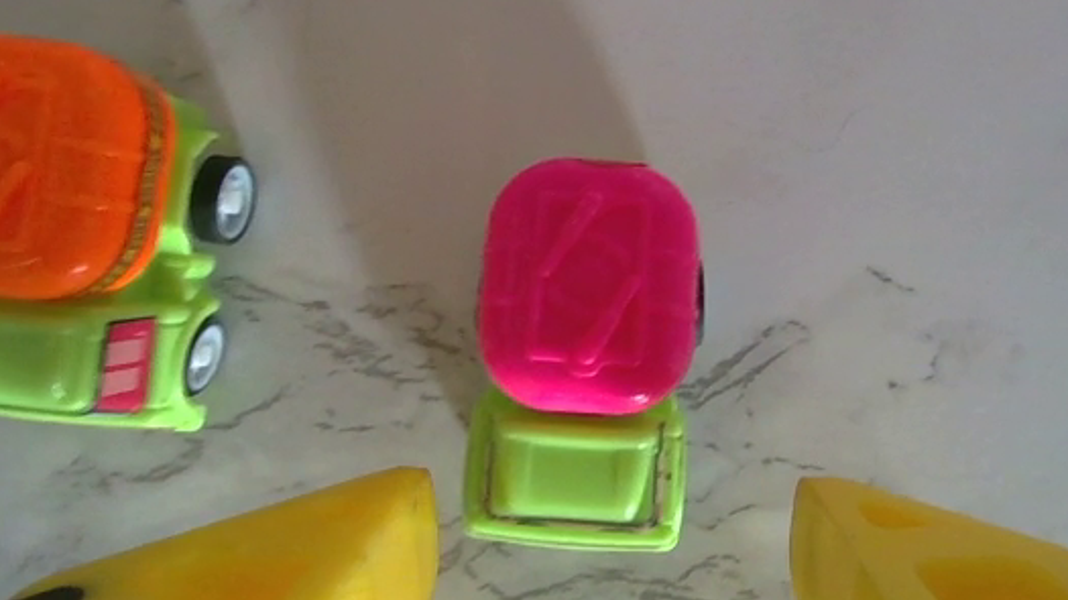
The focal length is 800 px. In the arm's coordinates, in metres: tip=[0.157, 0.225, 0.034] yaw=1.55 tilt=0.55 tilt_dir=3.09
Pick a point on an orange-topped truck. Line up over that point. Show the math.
Orange-topped truck: pixel (96, 180)
Where the gripper would land: (619, 516)
Error right in the picture ≈ -0.058 m
Error up in the picture ≈ 0.038 m
Picture right, in the arm's axes = (cos(yaw), sin(yaw)) = (cos(1.55), sin(1.55)) = (0.021, 1.000)
Picture up, in the arm's axes = (-sin(yaw), cos(yaw)) = (-1.000, 0.021)
Move = error right × picture right + error up × picture up = -0.058 × (0.021, 1.000) + 0.038 × (-1.000, 0.021) = (-0.039, -0.057) m
Target = tip + move = (0.157, 0.225) + (-0.039, -0.057) = (0.118, 0.168) m
Length of the move = √((-0.039)² + (-0.057)²) = 0.069 m
Lined up already (within 0.02 m)? 0.069 ≥ 0.02, so no
